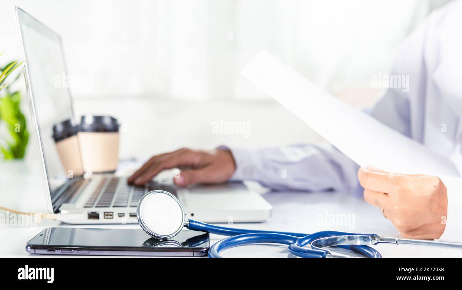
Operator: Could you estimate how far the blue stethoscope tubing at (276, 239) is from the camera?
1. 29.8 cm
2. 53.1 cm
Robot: 2.
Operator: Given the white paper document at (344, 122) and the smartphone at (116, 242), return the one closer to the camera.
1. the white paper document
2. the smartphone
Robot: 2.
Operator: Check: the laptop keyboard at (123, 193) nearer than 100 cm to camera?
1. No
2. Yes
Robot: 2.
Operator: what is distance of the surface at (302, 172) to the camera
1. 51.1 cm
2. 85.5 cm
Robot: 2.
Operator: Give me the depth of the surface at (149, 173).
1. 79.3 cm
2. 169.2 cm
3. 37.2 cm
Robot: 1.
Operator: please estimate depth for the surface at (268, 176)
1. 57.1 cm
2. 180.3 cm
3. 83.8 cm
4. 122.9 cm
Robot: 3.
